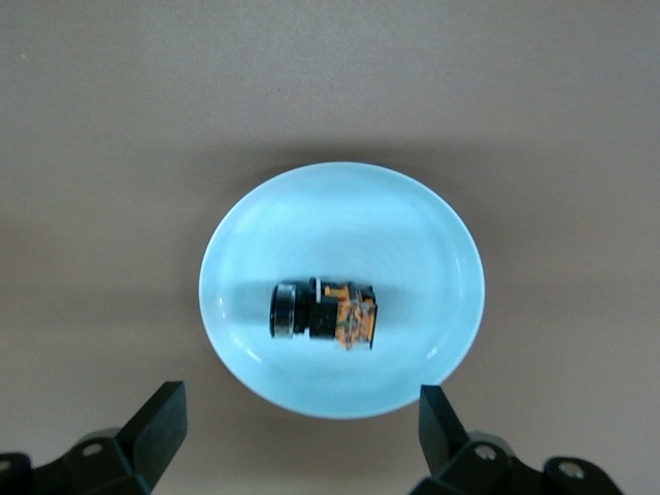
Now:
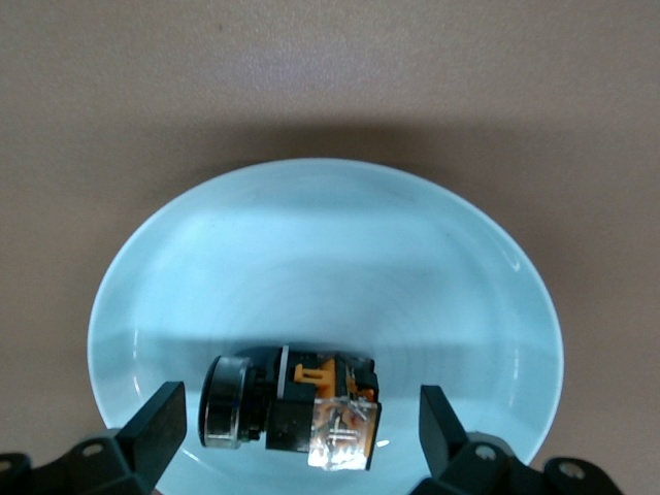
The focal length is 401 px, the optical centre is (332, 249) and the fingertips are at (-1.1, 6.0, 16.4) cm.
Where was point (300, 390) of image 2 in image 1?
[329, 299]
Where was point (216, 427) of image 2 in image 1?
[281, 322]
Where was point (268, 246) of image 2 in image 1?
[306, 216]
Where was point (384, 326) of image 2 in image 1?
[378, 264]
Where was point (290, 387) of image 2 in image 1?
[323, 297]
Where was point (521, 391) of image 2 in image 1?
[463, 303]
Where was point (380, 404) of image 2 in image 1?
[376, 305]
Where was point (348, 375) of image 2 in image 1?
[356, 293]
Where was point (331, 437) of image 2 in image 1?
[348, 328]
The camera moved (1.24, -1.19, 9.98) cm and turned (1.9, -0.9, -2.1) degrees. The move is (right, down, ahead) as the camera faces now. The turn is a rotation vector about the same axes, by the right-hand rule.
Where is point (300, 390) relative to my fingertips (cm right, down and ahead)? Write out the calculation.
Match in image 1: (329, 299)
Lens distortion: small
Corrected for the turn = (329, 299) rotated by (-1.9, 0.9, 2.1) degrees = (333, 313)
Disparity in y = 313 - 390 = -77 px
Pixels from centre = 313 - 249 = 64 px
Depth = (focal length * move down - pixels from centre * move ahead) / disparity = (401 * (-1.19) - 64 * 9.98) / (-77) = (-477.19 - 638.72) / (-77) = -1115.91 / (-77) = 14.5 cm
Right of the camera = (x - centre x) * depth / focal length = (300 - 332) * 14.5 / 401 = -1.2 cm
Down from the camera = (y - centre y) * depth / focal length = (390 - 249) * 14.5 / 401 = 5.1 cm
From the fingertips = (right, down, depth) - fingertips = (-1.2, 5.1, 14.5) - (-1.1, 6.0, 16.4) = (-0.1, -0.9, -1.9) cm
If I closed now, would that point be between the fingertips? maybe
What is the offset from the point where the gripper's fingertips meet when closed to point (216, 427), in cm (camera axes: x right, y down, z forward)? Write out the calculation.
Match in image 1: (281, 322)
Lens distortion: small
Corrected for the turn = (281, 322) rotated by (-1.9, 0.9, 2.1) degrees = (284, 334)
Disparity in y = 334 - 427 = -93 px
Pixels from centre = 334 - 249 = 85 px
Depth = (focal length * move down - pixels from centre * move ahead) / disparity = (401 * (-1.19) - 85 * 9.98) / (-93) = (-477.19 - 848.3) / (-93) = -1325.49 / (-93) = 14.3 cm
Right of the camera = (x - centre x) * depth / focal length = (216 - 332) * 14.3 / 401 = -4.1 cm
Down from the camera = (y - centre y) * depth / focal length = (427 - 249) * 14.3 / 401 = 6.3 cm
From the fingertips = (right, down, depth) - fingertips = (-4.1, 6.3, 14.3) - (-1.1, 6.0, 16.4) = (-3.0, 0.3, -2.1) cm
If I closed now, would that point be between the fingertips? maybe
